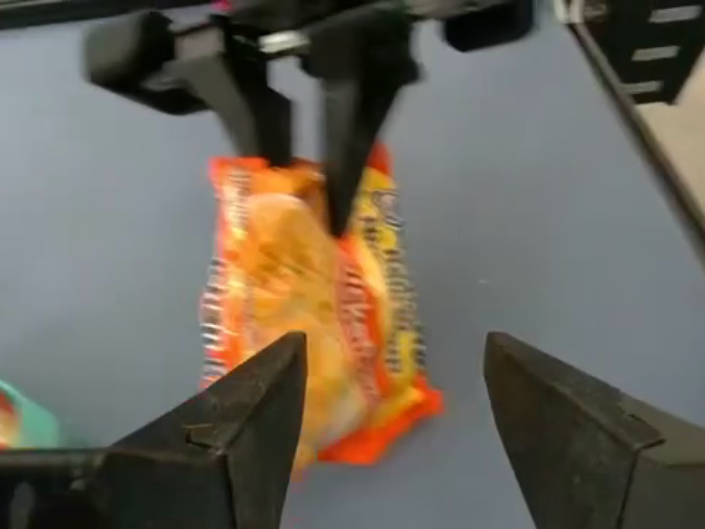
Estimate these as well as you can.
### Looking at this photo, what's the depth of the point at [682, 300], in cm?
24.3

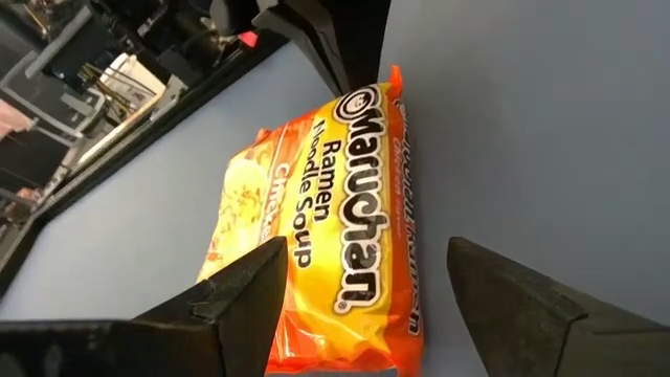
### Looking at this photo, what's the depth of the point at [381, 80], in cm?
19.5

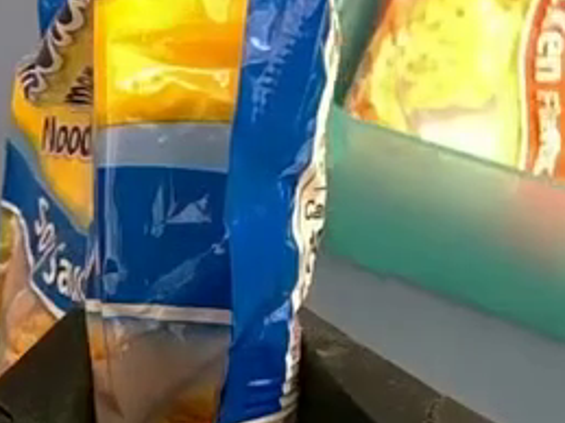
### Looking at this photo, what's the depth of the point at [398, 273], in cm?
22.4

